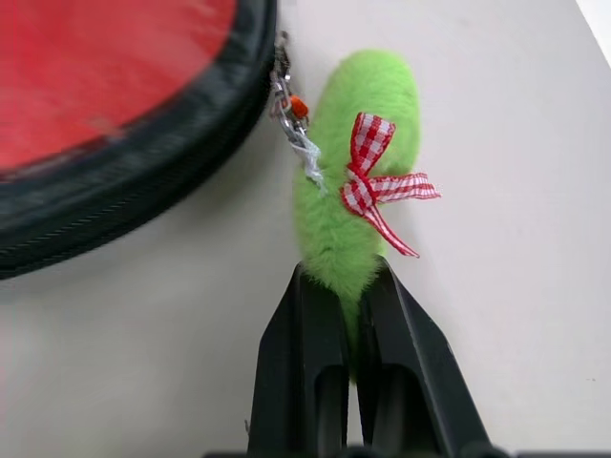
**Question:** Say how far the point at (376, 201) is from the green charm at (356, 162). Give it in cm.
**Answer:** 1.0 centimeters

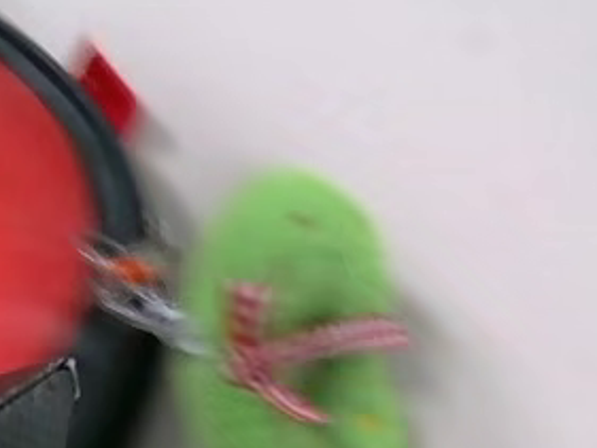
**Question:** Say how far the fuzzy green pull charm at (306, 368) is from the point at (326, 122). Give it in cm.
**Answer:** 7.6 centimeters

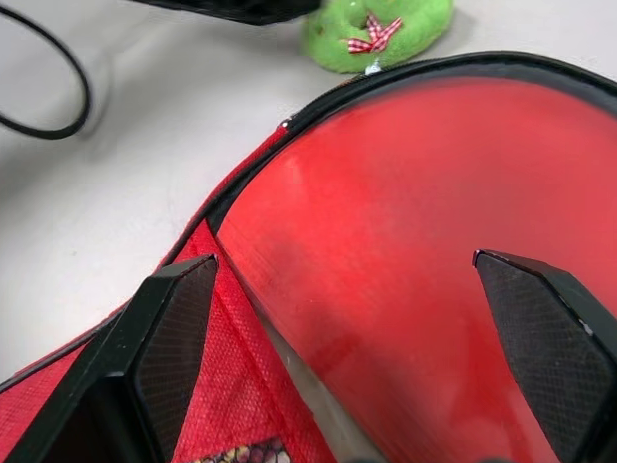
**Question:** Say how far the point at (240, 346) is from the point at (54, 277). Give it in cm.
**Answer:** 11.9 centimeters

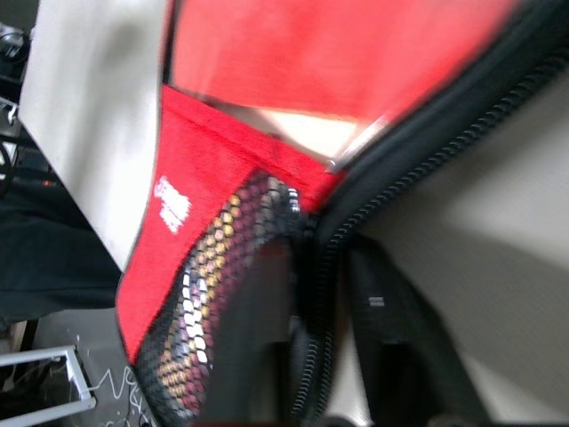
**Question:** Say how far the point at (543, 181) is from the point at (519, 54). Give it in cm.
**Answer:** 2.8 centimeters

